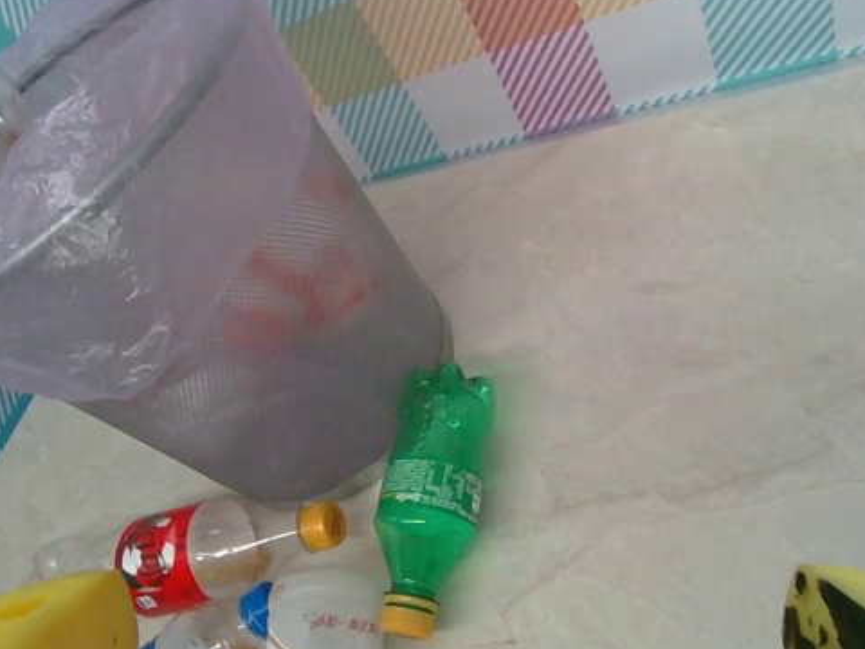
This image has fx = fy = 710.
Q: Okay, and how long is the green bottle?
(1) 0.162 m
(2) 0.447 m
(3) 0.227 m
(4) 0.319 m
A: 1
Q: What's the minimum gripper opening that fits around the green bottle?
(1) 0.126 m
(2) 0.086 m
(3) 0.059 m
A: 3
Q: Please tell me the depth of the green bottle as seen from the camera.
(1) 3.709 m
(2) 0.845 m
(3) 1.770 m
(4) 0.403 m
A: 4
